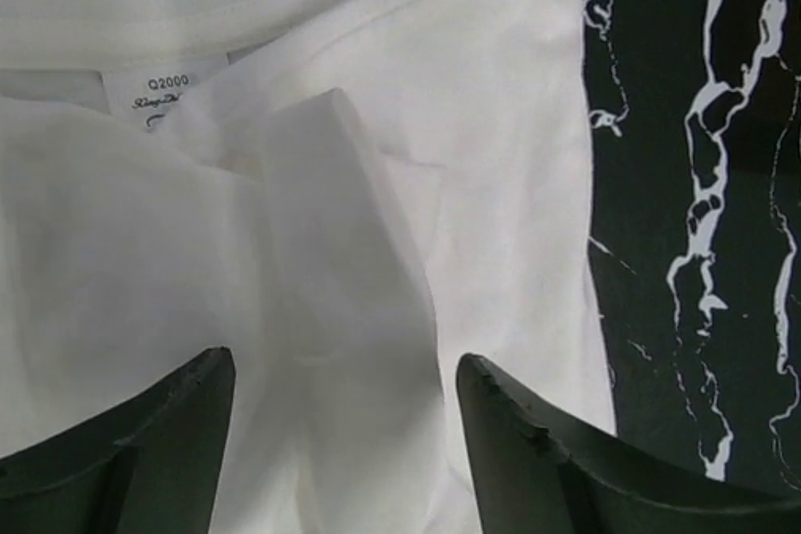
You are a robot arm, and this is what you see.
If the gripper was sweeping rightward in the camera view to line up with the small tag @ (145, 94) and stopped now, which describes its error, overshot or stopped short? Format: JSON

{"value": "overshot"}

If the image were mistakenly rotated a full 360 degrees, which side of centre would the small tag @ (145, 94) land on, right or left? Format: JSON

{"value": "left"}

